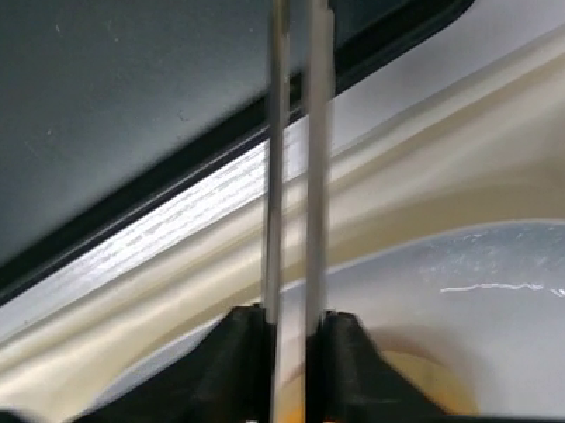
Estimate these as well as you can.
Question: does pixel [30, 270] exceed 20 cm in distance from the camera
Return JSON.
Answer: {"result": true}

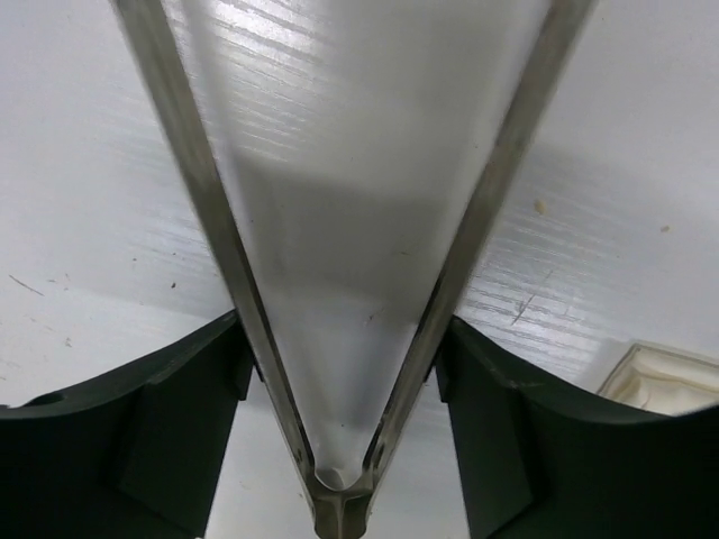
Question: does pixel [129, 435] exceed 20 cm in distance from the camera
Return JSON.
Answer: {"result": false}

